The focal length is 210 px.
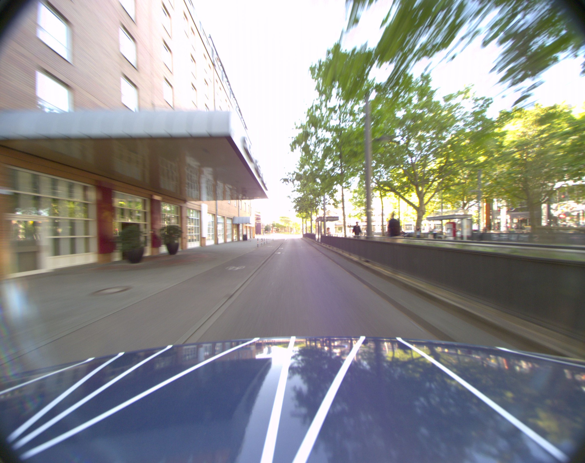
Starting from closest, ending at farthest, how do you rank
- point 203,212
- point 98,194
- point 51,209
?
point 51,209 → point 98,194 → point 203,212

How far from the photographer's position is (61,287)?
21.2 ft

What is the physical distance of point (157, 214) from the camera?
46.0ft

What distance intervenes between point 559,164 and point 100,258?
38.5 m

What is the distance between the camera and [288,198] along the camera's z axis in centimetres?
2636

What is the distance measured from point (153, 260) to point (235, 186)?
6.53m

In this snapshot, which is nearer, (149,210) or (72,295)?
(72,295)

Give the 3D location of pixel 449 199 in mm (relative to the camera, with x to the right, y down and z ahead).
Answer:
(30602, -6694, 40232)

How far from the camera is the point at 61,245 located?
28.2ft

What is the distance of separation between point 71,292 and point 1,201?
13.1 ft

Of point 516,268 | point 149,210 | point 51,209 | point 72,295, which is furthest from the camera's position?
point 149,210

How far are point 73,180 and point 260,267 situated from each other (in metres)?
8.74

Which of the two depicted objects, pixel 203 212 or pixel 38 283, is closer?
pixel 38 283

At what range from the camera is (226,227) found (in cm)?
2945

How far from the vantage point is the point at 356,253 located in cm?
848

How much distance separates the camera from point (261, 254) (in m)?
15.4

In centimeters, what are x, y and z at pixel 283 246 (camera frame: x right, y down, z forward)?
(-117, 152, 2363)

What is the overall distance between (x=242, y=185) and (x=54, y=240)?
8167 millimetres

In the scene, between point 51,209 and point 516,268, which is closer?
point 516,268

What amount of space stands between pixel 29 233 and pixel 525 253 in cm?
2235

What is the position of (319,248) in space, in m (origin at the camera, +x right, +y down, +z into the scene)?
(2.31, 1.30, 18.20)

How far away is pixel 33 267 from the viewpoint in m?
7.76

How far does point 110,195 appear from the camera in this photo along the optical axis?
10375 mm
